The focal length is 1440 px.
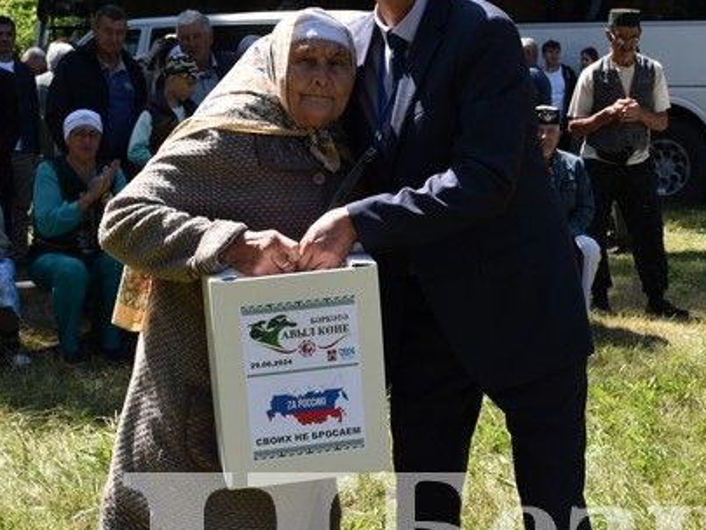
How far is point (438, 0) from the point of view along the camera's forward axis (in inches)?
122

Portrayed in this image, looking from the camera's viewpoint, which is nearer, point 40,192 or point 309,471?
point 309,471

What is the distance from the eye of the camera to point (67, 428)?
20.7ft

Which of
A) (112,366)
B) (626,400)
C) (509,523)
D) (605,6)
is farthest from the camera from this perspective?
(605,6)

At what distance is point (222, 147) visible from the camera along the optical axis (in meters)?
3.10

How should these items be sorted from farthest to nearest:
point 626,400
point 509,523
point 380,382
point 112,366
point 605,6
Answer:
point 605,6, point 112,366, point 626,400, point 509,523, point 380,382

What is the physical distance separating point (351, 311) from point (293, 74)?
0.54m

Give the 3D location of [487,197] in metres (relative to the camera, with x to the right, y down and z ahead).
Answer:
(0.27, -0.14, 2.94)

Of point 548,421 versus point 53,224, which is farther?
point 53,224

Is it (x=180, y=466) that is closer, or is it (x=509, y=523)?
(x=180, y=466)

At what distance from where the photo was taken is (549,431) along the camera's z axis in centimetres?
314

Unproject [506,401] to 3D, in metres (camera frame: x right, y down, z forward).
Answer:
(0.34, 0.30, 3.16)

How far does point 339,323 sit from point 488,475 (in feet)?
9.09

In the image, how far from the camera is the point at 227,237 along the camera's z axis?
9.66 ft

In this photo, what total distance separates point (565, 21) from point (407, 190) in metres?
13.7

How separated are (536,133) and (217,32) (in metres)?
10.7

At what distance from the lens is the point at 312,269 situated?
2934 mm

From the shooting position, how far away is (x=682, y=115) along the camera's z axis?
15563 mm

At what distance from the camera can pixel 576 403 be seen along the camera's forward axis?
3161 millimetres

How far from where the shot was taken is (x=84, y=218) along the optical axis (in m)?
8.14

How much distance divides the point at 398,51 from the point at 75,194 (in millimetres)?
5311

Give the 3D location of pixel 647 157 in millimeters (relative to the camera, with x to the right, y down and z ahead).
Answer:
(1942, -707, 9450)

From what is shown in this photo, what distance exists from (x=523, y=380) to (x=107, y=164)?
19.5ft
